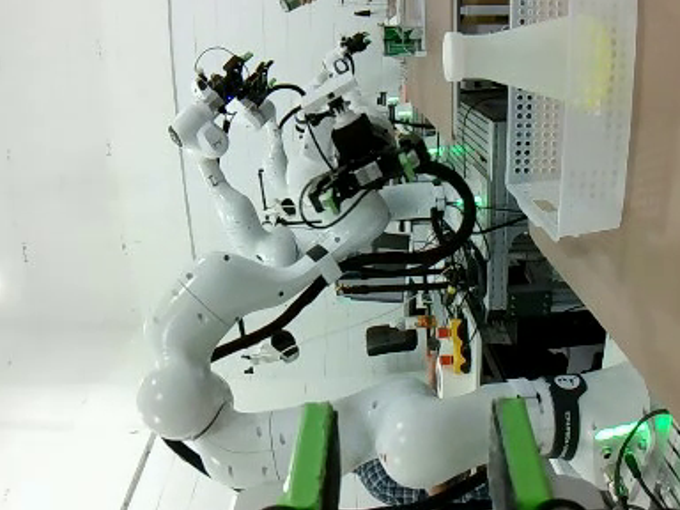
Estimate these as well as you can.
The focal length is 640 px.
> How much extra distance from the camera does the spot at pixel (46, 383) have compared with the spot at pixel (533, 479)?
about 4.26 m
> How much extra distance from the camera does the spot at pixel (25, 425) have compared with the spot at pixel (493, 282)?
about 1.99 m
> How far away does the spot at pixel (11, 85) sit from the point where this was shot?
about 4.06 m
